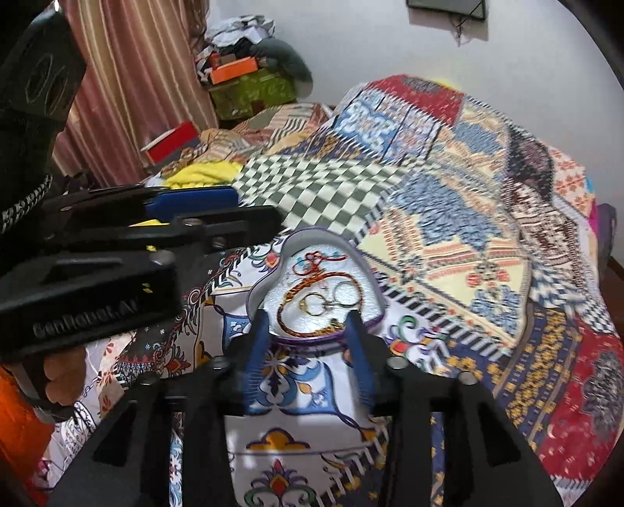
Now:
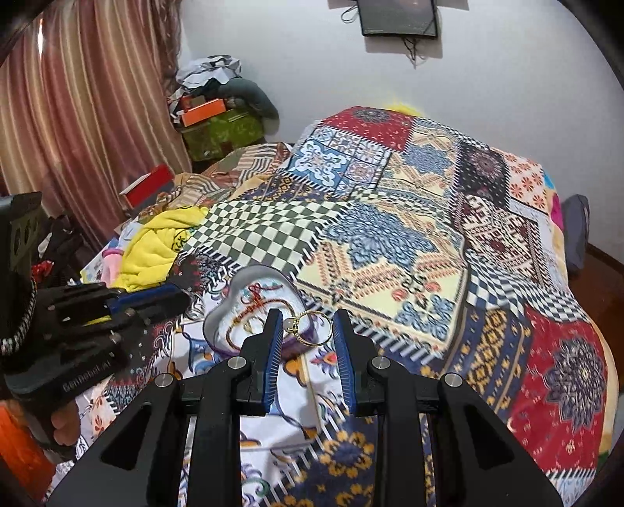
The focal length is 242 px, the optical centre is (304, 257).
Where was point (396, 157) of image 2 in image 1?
[446, 131]
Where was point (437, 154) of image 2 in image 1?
[487, 135]
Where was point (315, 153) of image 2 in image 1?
[362, 115]
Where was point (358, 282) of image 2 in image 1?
[431, 261]
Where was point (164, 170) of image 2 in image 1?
[189, 127]
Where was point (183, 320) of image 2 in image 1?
[215, 289]
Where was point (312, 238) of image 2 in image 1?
[377, 204]
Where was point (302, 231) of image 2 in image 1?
[365, 195]
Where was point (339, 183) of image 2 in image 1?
[388, 149]
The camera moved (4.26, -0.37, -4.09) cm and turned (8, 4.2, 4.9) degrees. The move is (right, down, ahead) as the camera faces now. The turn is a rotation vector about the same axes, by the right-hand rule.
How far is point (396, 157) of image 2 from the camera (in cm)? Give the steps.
Match in image 1: (446, 131)
Lens distortion: too large to triangulate
Estimated depth ≈ 53.0 cm
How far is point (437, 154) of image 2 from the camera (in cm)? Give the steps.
Match in image 1: (487, 135)
Lens distortion: too large to triangulate
Estimated depth ≈ 50.2 cm
